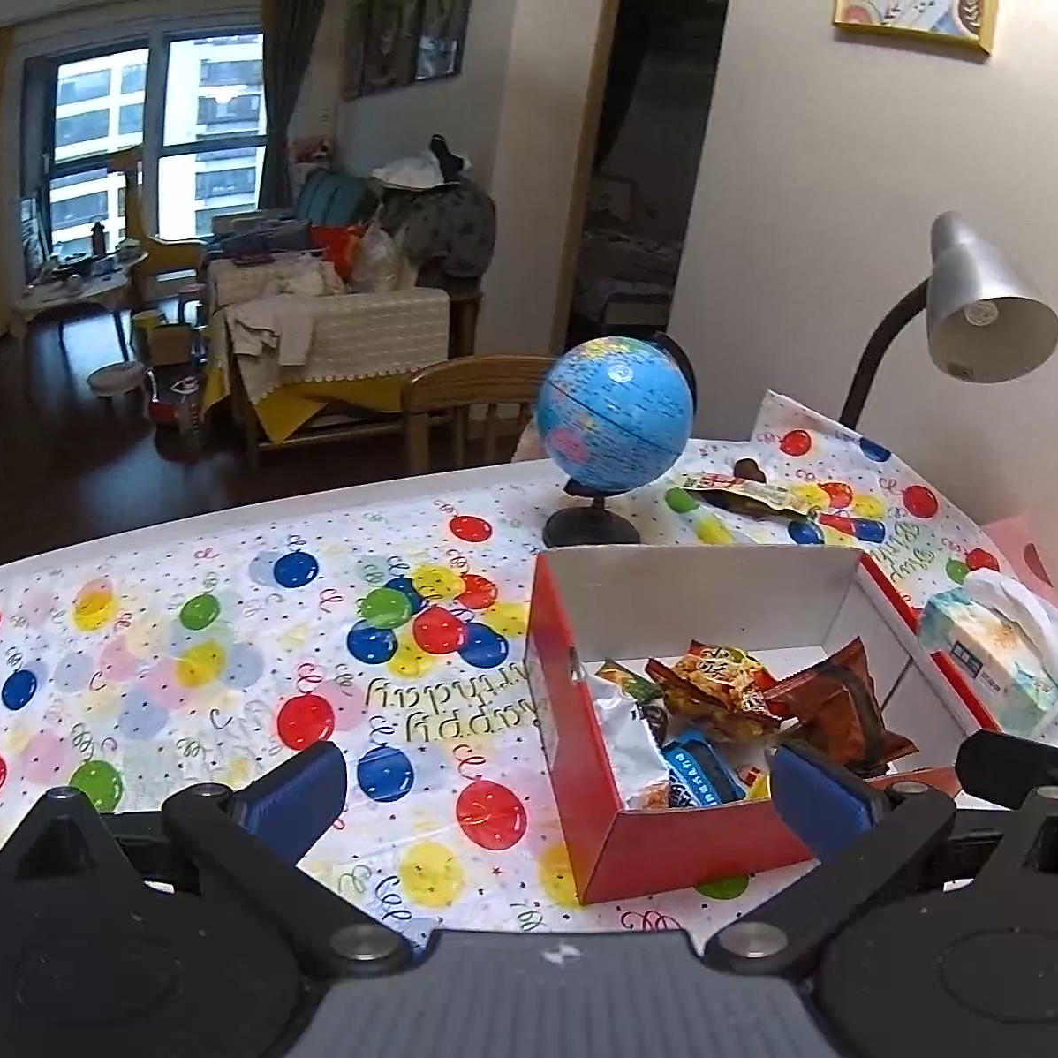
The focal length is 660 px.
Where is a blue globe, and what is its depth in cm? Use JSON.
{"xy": [612, 404], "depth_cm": 52.0}
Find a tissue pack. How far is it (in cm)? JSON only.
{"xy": [975, 635], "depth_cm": 50.6}
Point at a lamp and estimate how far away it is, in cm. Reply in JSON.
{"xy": [990, 328], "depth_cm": 51.0}
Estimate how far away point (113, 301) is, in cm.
248.6
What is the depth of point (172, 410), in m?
2.186
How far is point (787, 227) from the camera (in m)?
0.979
